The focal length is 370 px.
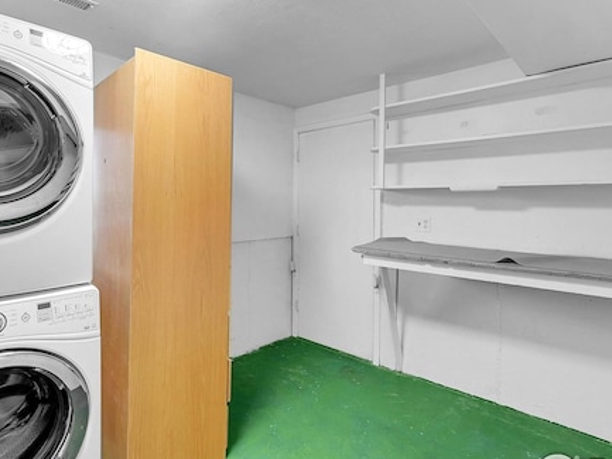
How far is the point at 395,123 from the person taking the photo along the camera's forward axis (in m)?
2.92

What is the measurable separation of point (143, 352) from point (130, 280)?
31cm

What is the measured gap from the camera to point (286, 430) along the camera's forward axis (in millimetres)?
2105

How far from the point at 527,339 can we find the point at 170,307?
2184 mm

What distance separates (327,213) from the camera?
11.0 ft

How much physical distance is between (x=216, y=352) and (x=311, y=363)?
1.44 meters

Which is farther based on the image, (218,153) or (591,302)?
(591,302)

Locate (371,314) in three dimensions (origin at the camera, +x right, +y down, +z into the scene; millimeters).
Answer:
(500, 691, 3108)

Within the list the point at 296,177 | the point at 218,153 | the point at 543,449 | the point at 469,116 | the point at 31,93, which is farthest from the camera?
the point at 296,177

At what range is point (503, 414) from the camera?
247cm

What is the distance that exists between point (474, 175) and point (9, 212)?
2.59 m

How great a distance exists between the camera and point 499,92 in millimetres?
2388

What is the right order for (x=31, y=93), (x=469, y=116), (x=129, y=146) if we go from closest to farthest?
(x=31, y=93) → (x=129, y=146) → (x=469, y=116)

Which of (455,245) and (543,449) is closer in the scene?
(543,449)

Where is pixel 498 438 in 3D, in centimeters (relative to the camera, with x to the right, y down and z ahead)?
(103, 115, 221)

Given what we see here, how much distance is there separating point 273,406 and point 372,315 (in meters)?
1.13

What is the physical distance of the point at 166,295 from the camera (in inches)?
59.6

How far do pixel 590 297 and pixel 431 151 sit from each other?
125cm

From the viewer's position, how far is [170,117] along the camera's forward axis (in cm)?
150

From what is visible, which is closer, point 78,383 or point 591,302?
point 78,383

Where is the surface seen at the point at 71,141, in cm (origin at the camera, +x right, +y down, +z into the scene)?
(-78, -29, 111)

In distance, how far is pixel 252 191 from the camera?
123 inches

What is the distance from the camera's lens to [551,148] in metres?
2.36
